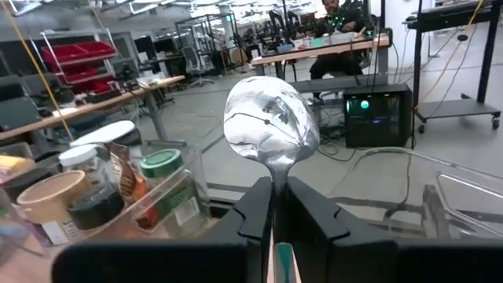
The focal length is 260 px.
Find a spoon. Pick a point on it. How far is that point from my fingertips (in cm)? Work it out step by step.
Where the fingertips would meet: at (278, 187), depth ≈ 10.9 cm
Spoon: at (271, 133), depth ≈ 9.2 cm
Ahead = object depth - fingertip depth = 9.2 - 10.9 = -1.7 cm
Right of the fingertips ≈ -0.4 cm
Down from the fingertips ≈ -2.2 cm
Total distance = sqrt(ahead^2 + right^2 + down^2) = sqrt((-1.7)^2 + (-0.4)^2 + (-2.2)^2) = 2.8 cm
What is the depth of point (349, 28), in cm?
226.7
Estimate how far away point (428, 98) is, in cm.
260.3
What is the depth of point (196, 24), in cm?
513.2
